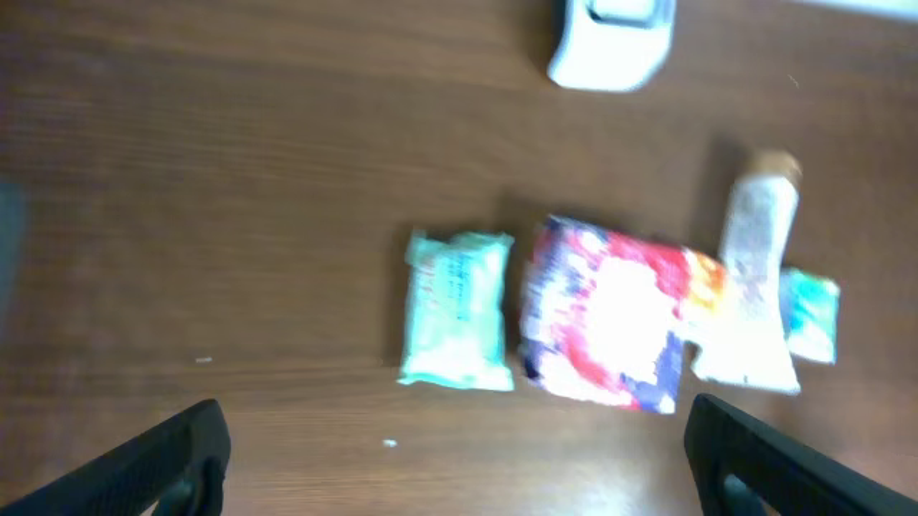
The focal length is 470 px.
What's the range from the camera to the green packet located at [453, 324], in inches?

13.7

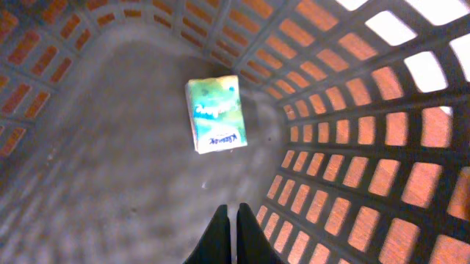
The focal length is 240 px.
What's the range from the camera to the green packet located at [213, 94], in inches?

9.0

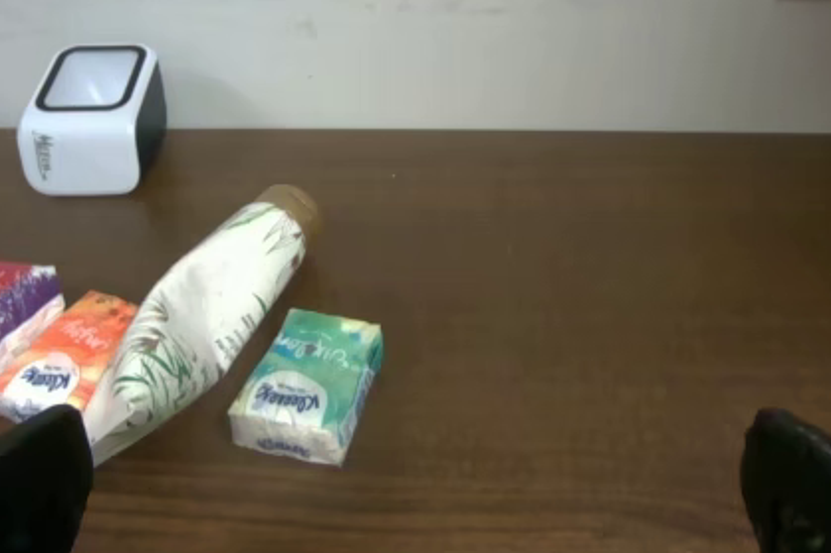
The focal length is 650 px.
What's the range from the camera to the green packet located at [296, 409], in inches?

11.2

